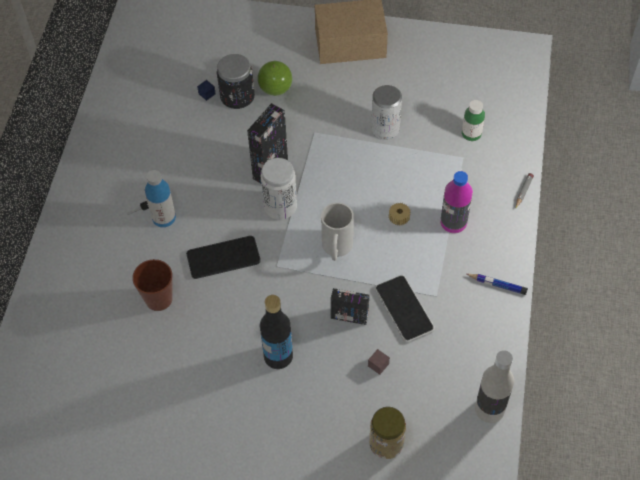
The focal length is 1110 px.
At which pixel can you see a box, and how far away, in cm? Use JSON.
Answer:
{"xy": [267, 139], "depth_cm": 237.8}

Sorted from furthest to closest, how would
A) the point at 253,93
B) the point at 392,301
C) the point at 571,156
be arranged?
the point at 571,156 → the point at 253,93 → the point at 392,301

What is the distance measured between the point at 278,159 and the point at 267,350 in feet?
1.386

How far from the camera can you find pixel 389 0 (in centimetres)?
362.2

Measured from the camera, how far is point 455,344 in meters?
2.282

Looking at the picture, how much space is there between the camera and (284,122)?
2.413 meters

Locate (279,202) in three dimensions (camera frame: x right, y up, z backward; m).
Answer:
(-0.087, 0.080, -2.384)

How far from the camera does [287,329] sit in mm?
2145

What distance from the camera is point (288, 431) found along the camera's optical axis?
7.175ft

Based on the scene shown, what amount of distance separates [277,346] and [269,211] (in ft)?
1.226

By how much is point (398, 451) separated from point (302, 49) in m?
1.061

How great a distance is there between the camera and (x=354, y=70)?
2.672 m

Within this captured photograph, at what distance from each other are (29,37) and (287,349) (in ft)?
5.357

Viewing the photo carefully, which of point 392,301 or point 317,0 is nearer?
point 392,301

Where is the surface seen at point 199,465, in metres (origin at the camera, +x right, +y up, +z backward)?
(-0.233, -0.436, -2.153)

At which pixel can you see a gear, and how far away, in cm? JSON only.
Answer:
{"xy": [399, 214], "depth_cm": 242.3}

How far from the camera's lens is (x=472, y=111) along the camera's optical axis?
8.136 ft

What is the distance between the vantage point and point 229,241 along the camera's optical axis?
241.2 cm

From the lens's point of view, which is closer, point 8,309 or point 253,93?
point 8,309
